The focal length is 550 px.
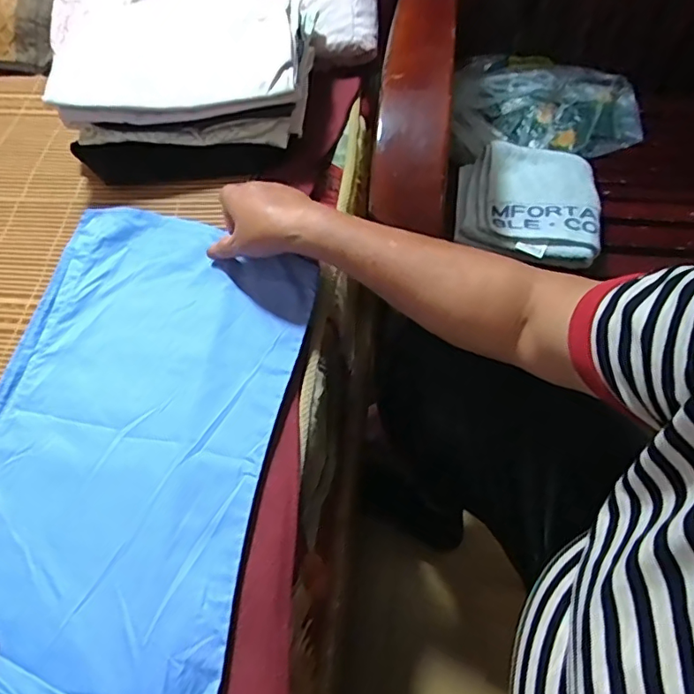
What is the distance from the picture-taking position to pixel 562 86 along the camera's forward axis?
0.856 m

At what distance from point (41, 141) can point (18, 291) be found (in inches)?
9.37

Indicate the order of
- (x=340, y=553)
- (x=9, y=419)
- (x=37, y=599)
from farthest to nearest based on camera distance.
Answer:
(x=340, y=553) > (x=9, y=419) > (x=37, y=599)

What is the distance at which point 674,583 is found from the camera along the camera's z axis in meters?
0.274

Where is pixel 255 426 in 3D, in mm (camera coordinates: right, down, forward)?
(-82, 71, 493)

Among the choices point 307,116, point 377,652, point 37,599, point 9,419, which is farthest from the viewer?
point 377,652

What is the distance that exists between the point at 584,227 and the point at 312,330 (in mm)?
373

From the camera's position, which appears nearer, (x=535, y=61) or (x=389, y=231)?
(x=389, y=231)

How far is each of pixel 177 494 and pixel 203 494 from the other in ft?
0.073

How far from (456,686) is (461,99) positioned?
0.853m

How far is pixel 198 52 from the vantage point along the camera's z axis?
61.6 centimetres

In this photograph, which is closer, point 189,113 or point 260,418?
point 260,418

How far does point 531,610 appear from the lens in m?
0.424

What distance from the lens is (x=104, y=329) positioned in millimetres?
556

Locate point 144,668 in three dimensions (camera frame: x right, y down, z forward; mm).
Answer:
(-147, 233, 395)

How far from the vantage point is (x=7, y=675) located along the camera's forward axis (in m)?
0.400

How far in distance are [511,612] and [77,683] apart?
23.31 inches

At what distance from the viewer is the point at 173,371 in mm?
531

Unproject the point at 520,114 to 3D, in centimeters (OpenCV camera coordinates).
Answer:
(27.0, -36.2, 85.1)

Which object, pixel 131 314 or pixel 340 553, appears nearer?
pixel 131 314

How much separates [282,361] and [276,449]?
0.282ft

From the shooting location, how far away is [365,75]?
73.0cm

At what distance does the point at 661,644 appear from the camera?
27.4cm
